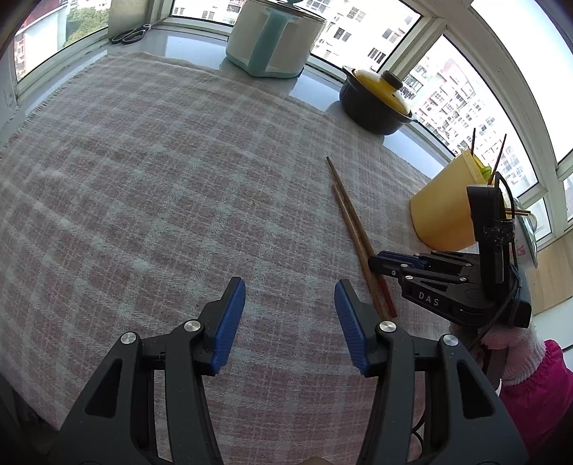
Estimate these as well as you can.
Q1. I want to know how far pixel <200, 283> is from the camera. Answer in centimetres. Tell me briefly.
A1. In this image, the depth of pixel <200, 283> is roughly 16.5 cm.

Q2. Which one is farther, camera-wise: pixel <289, 144> or pixel <215, 246>? Tell me briefly.
A2. For pixel <289, 144> versus pixel <215, 246>, the deeper object is pixel <289, 144>.

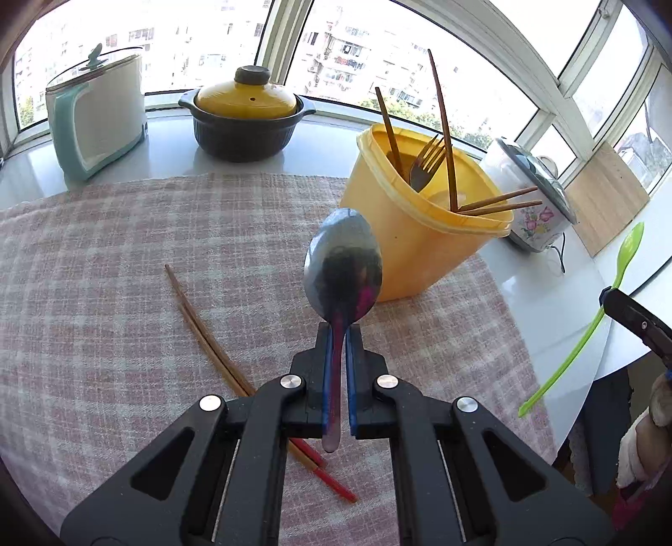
Q3. I want to know how far pixel <518, 165> is from the camera. Answer in centimetres. Tell me briefly.
A3. In this image, the depth of pixel <518, 165> is roughly 37.3 cm.

Q4. Which one is farther, camera-wise: pixel <241, 405> or pixel <502, 357>? Tell me briefly.
A4. For pixel <241, 405> versus pixel <502, 357>, the deeper object is pixel <502, 357>.

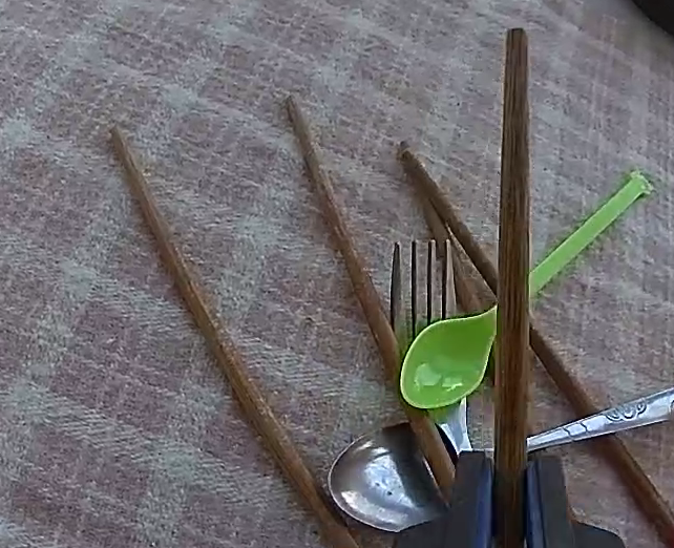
Q5. I want to know how far pixel <25, 492> is from the camera. Answer in centimetres. Tell me briefly.
A5. In this image, the depth of pixel <25, 492> is roughly 16.0 cm.

Q6. Which one is farther, camera-wise: pixel <442, 68> or pixel <48, 407>? Tell me briefly.
A6. For pixel <442, 68> versus pixel <48, 407>, the deeper object is pixel <442, 68>.

